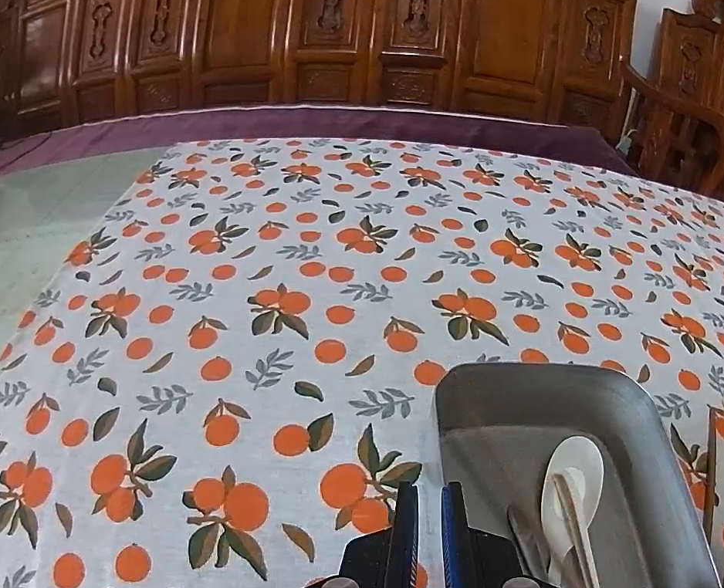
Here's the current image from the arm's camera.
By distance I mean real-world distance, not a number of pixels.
the spot at [621, 506] ↔ the spot at [431, 138] distance - 90.9 cm.
camera depth of the spot at [621, 506] - 21.9 cm.
the spot at [707, 194] camera range - 72.2 cm.
the spot at [401, 76] range from camera - 117.7 cm.
the spot at [431, 138] camera range - 100.1 cm.
